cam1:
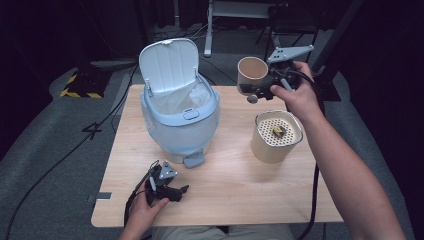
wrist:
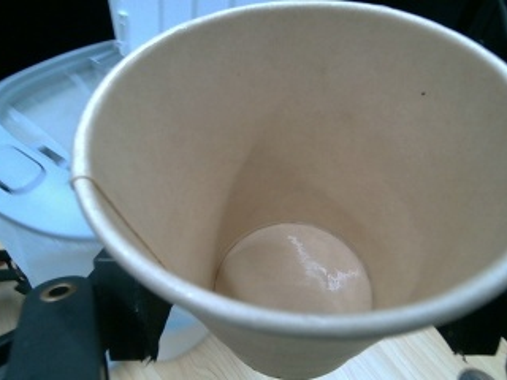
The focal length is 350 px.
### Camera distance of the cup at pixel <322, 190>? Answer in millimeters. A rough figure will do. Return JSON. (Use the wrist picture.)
{"estimate_mm": 141}

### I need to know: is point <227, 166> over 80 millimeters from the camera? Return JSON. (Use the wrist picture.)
{"estimate": true}

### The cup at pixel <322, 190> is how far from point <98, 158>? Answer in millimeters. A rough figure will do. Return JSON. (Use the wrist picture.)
{"estimate_mm": 96}

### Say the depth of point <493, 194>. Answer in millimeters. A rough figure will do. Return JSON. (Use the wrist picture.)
{"estimate_mm": 69}

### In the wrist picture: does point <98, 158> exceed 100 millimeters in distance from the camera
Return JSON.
{"estimate": false}

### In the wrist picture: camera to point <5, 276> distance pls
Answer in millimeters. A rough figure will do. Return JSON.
{"estimate_mm": 356}

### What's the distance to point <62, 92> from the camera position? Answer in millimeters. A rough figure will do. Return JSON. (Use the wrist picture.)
{"estimate_mm": 296}

